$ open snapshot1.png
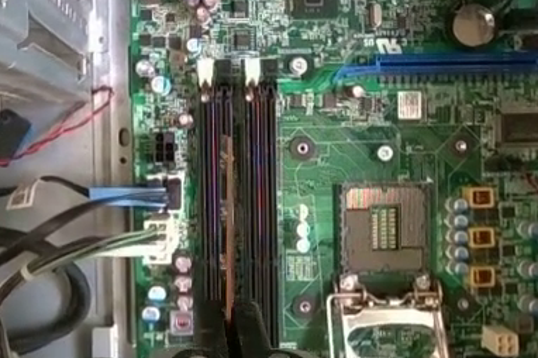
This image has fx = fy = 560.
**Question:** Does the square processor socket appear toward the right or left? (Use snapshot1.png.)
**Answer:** right

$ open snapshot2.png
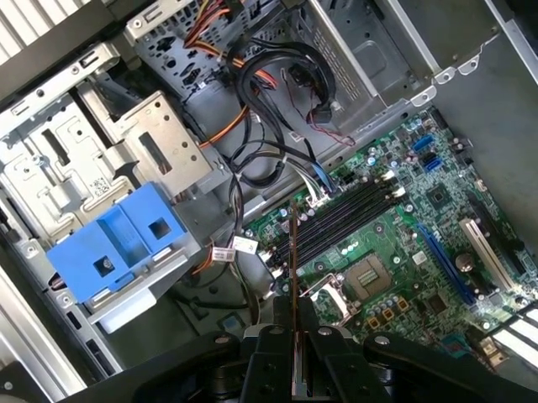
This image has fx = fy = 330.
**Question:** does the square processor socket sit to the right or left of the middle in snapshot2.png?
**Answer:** right

